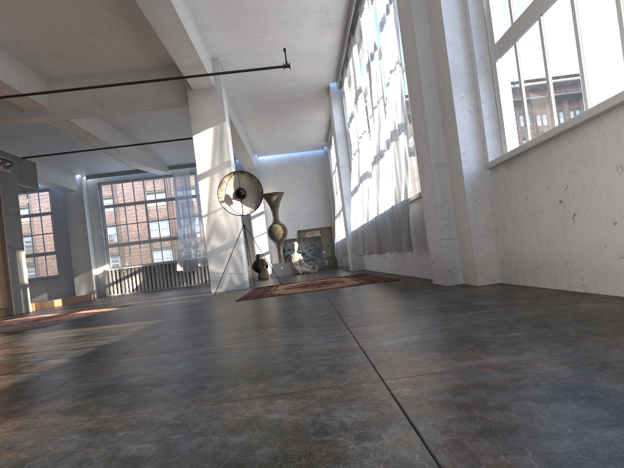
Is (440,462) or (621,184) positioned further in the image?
(621,184)

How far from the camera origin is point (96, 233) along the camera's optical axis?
58.3 ft

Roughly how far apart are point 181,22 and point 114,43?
209 cm

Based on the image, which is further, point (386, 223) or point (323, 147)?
point (323, 147)

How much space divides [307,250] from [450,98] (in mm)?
14091

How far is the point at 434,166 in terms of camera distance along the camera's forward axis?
4315 millimetres

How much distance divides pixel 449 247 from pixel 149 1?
4469mm

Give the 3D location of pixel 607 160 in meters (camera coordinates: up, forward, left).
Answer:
(0.38, 2.42, -1.22)

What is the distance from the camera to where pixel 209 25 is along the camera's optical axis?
7.97m

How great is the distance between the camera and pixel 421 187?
4.76 metres

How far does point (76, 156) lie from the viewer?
14800mm

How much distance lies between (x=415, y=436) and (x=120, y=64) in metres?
9.46

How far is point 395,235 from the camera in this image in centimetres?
566

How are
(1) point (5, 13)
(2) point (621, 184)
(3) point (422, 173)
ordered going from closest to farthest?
1. (2) point (621, 184)
2. (3) point (422, 173)
3. (1) point (5, 13)

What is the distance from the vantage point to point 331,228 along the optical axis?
1821 cm

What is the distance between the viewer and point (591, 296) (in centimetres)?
258

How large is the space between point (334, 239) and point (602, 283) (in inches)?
607

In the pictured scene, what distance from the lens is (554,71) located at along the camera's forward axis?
303 centimetres

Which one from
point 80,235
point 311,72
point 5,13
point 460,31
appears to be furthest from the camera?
point 80,235

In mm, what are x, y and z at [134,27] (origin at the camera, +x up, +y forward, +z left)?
(3131, 7747, 2874)

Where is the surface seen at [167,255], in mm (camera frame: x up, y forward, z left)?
(-305, 17849, 5527)

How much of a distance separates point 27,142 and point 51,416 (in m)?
13.4

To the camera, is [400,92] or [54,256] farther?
[54,256]
